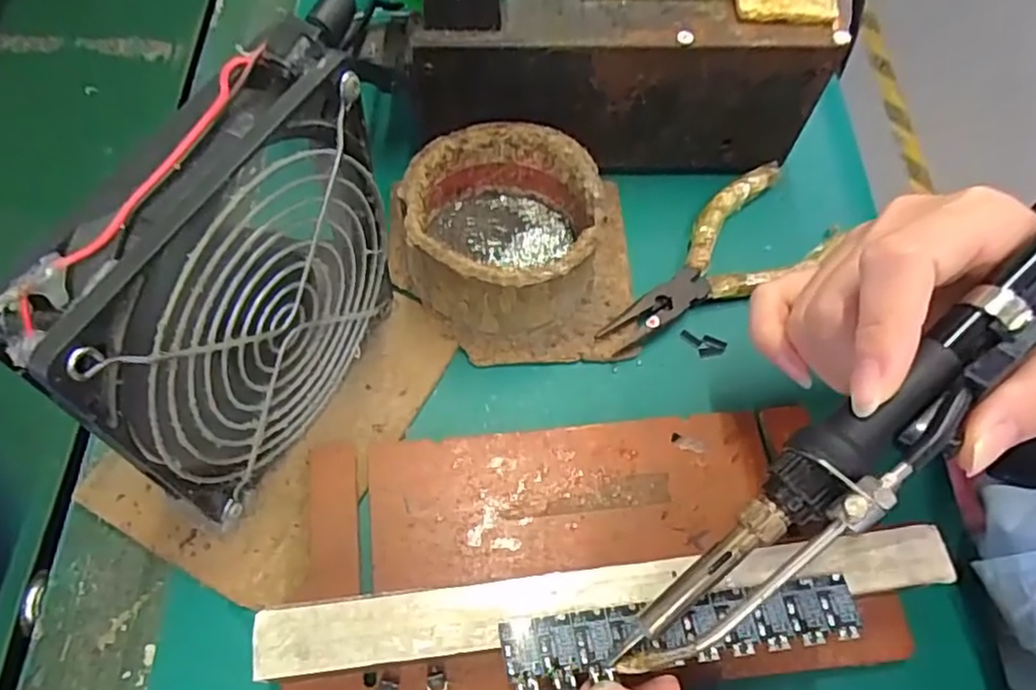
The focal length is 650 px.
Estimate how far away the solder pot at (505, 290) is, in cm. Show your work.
Endpoints: (389, 246), (627, 248)
Actual size ~ 10.2 cm
Apparent size = sqrt((627 - 389)**2 + (248 - 246)**2) = 238 px
Distance from the camera = focal length * actual size / apparent size = 650 * 10.2 / 238 = 27.9 cm
